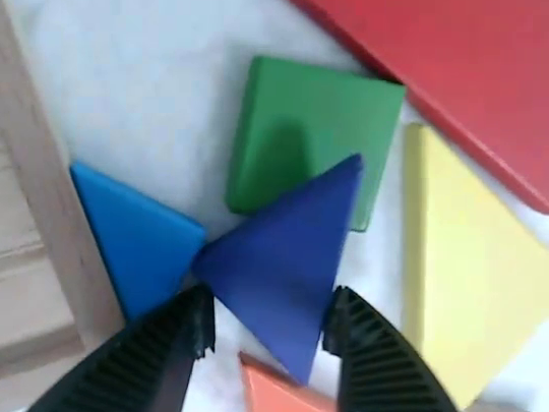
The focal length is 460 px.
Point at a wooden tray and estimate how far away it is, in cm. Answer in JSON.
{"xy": [32, 186], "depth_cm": 10.1}
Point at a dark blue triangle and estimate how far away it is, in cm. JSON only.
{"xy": [285, 258], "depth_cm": 10.3}
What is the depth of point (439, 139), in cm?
11.1
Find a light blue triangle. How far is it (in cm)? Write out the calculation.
Position in the image: (137, 238)
Endpoints: (97, 243), (180, 212)
Size in the image = sqrt((180 - 97)^2 + (243 - 212)^2) = 89 px
Real size ≈ 2.1 cm
Depth = focal length * real size / size in the image = 460 * 2.1 / 89 = 10.9 cm
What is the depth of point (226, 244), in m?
0.11
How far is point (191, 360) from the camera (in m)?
0.11
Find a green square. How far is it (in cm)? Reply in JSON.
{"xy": [305, 125], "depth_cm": 10.7}
